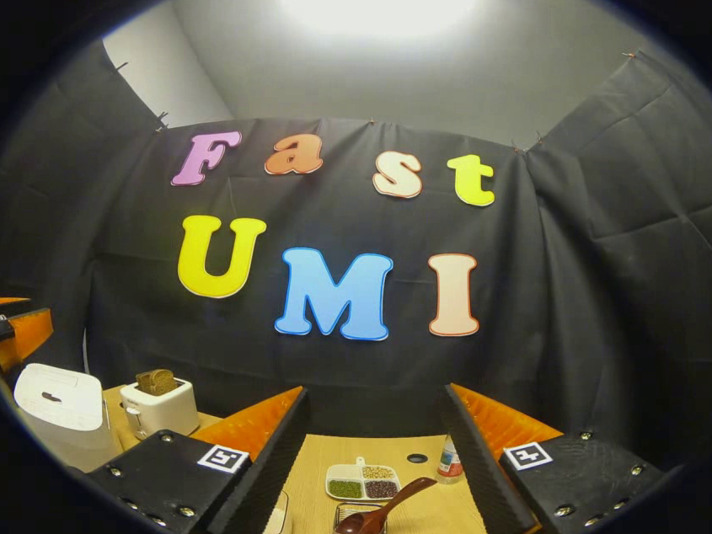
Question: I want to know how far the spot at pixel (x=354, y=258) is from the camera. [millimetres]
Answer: It's about 855 mm away.

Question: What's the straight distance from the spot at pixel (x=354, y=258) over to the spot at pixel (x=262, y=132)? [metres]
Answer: Best guess: 0.770 m.

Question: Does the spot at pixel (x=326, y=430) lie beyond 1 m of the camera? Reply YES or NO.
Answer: NO

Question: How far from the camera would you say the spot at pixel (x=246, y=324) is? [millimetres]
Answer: The camera is 793 mm from the spot at pixel (x=246, y=324).

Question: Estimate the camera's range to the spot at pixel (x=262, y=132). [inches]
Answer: It's 39.3 in away.

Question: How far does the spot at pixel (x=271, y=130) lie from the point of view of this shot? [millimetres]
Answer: Maybe 1006 mm.

